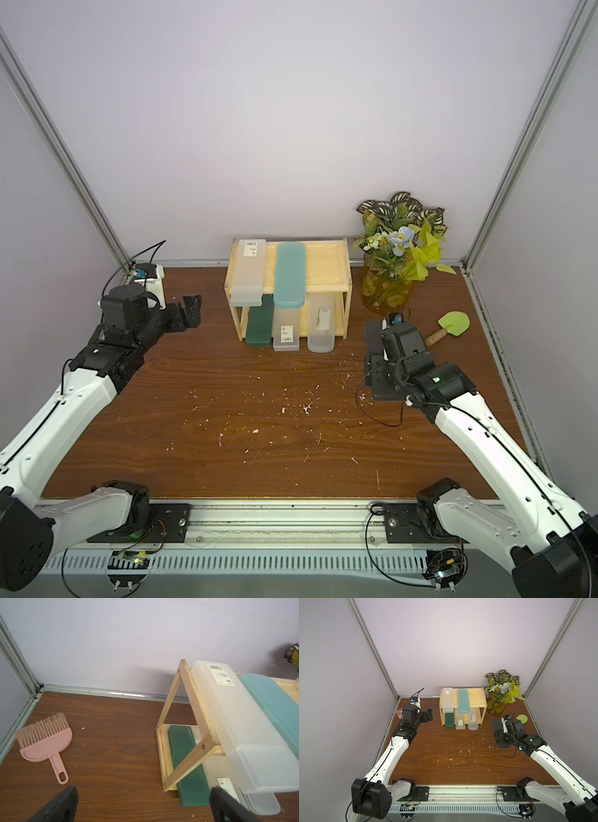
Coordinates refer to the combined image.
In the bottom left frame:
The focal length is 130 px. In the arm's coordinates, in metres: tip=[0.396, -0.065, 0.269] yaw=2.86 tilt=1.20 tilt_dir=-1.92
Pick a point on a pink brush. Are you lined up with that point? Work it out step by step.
Pink brush: at (45, 745)
Spot straight below the gripper: (123, 819)
Gap right in the picture ≈ -0.217 m
Gap up in the picture ≈ 0.141 m
Picture right, in the arm's axes = (cos(yaw), sin(yaw)) = (cos(2.86), sin(2.86)) = (-0.961, 0.278)
Picture up, in the arm's axes = (-sin(yaw), cos(yaw)) = (-0.278, -0.961)
Move = gap right * picture right + gap up * picture up = -0.217 * (-0.961, 0.278) + 0.141 * (-0.278, -0.961) = (0.169, -0.196) m
Goal = tip + move = (0.396, -0.065) + (0.169, -0.196) = (0.565, -0.261) m
Length of the move = sqrt(0.169^2 + (-0.196)^2) = 0.259 m
Lined up (within 0.02 m)? 0.259 >= 0.02, so no
